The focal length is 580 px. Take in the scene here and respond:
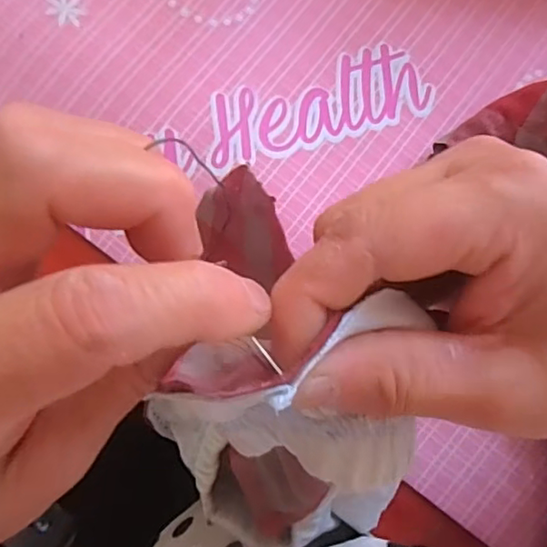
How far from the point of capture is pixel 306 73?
1.083 ft

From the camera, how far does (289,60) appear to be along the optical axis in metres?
0.331

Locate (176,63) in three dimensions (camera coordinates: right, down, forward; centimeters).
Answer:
(-5.2, -11.9, 33.3)

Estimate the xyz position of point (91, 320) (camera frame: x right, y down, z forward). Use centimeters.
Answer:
(-3.2, 0.8, 10.9)

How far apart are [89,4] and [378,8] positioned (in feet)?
0.538

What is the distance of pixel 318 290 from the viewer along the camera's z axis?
0.135m

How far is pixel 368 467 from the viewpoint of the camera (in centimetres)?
15.9

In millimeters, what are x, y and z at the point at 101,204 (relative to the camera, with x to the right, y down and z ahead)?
(-33, -14, 120)

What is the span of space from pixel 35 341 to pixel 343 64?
0.888ft

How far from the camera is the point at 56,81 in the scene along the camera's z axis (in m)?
0.335

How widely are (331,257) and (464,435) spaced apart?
221 millimetres

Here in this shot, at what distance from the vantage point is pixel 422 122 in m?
0.326

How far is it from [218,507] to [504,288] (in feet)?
0.750

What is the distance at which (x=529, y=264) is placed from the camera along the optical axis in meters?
0.132

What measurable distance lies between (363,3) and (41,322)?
0.964ft

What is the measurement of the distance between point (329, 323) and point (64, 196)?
0.064 m

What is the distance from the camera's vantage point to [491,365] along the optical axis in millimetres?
140

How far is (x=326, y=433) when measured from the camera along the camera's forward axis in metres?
0.159
